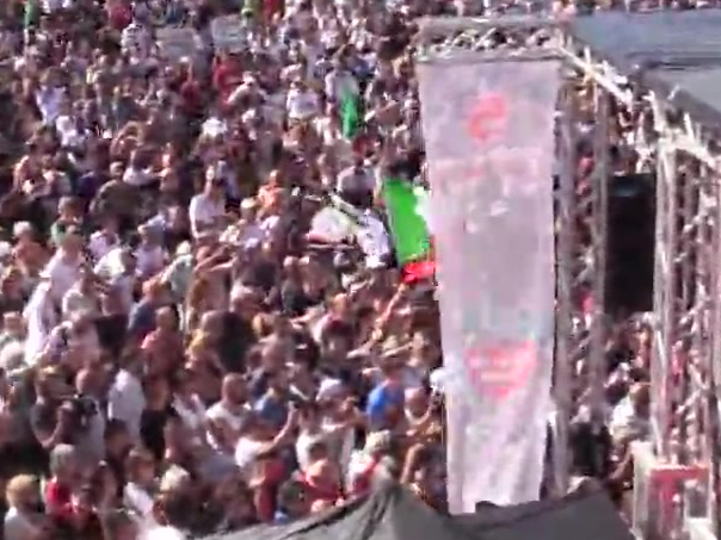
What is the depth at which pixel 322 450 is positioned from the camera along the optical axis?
31.3 feet

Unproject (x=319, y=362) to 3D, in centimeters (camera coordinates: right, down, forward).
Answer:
(-25, 54, 1176)

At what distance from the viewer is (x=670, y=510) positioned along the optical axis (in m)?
8.13

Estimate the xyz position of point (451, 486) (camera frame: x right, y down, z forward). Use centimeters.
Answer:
(41, 99, 926)

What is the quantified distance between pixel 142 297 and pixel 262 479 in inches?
128

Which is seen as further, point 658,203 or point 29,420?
point 29,420

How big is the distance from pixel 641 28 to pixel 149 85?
36.7ft

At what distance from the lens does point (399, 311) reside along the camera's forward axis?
476 inches

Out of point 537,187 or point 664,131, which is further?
point 537,187

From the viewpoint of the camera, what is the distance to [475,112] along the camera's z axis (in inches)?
349

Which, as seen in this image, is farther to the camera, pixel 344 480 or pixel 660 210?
pixel 344 480

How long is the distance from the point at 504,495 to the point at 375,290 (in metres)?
4.09

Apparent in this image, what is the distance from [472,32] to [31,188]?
267 inches

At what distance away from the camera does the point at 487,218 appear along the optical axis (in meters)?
8.86

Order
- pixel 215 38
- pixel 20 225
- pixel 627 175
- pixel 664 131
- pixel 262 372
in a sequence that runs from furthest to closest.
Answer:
pixel 215 38 → pixel 20 225 → pixel 262 372 → pixel 627 175 → pixel 664 131

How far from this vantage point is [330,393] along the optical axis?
1032 centimetres

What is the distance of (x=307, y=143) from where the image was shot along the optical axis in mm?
16897

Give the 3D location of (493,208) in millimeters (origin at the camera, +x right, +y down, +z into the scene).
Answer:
(578, -275, 8825)

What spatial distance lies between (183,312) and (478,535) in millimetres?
6126

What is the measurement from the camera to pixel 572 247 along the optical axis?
9.22 meters

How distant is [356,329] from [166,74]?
8.03 metres

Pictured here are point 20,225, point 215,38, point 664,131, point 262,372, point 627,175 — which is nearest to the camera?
point 664,131

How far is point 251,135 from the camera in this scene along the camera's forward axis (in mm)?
17229
